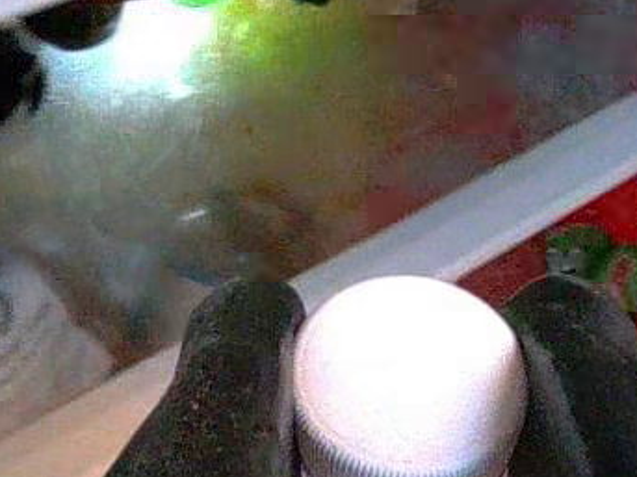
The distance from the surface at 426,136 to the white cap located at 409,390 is 35.0 cm.
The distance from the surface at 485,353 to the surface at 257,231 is 32.4 cm.
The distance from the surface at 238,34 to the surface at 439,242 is 24.3 cm.
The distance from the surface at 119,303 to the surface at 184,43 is 17.7 cm.
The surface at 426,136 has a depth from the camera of 41.9 cm.
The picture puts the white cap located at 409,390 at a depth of 8.0 cm.
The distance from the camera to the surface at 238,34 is 48.2 cm.
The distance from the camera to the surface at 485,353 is 8.4 cm.
